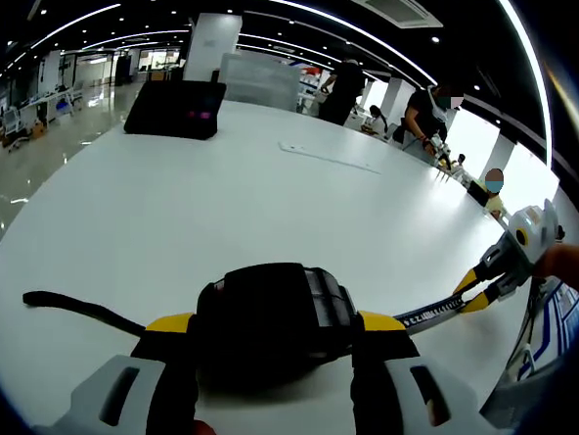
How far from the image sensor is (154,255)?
0.160 m

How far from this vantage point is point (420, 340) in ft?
0.529

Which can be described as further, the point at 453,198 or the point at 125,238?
the point at 453,198

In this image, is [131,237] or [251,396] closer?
[251,396]

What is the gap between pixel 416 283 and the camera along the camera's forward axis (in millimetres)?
232

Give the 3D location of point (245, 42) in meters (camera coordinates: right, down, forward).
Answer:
(-1.291, -5.461, 4.632)

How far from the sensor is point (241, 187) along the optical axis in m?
0.288

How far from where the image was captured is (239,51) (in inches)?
185.80

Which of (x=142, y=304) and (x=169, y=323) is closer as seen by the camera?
(x=169, y=323)

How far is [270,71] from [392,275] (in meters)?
1.100

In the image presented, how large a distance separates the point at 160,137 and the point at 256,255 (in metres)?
0.359

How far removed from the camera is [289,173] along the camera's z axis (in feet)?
1.202

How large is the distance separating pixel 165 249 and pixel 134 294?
56 mm

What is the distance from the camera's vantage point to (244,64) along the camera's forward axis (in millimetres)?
835

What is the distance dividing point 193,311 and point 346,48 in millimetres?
6585

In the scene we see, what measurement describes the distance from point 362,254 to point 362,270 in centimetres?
2.9

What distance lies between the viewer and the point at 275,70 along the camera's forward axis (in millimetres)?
900

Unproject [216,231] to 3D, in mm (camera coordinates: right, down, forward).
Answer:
(-77, 15, 210)

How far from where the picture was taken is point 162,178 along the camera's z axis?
0.253m

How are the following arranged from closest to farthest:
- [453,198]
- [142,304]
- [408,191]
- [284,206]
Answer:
[142,304], [284,206], [408,191], [453,198]

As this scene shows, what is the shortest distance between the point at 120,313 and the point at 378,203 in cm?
43.0

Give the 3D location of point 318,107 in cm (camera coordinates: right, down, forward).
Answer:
(38.8, -144.2, 242.6)

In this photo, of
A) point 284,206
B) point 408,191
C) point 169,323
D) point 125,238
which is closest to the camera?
point 169,323
